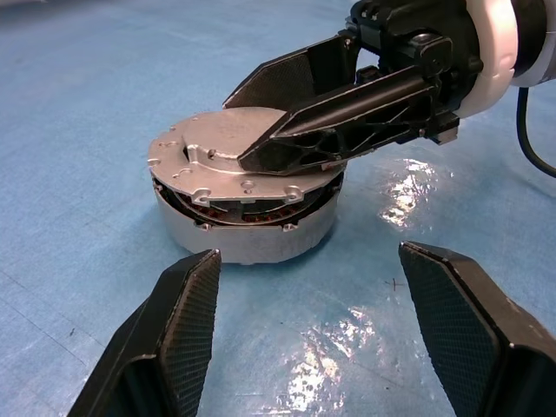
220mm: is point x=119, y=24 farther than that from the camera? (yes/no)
Yes.
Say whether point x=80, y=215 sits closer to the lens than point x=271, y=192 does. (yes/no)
No.
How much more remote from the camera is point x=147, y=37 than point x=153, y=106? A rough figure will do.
Approx. 104mm.
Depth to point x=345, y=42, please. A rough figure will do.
Approx. 155mm.
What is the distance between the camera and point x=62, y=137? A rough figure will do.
Approx. 252mm.
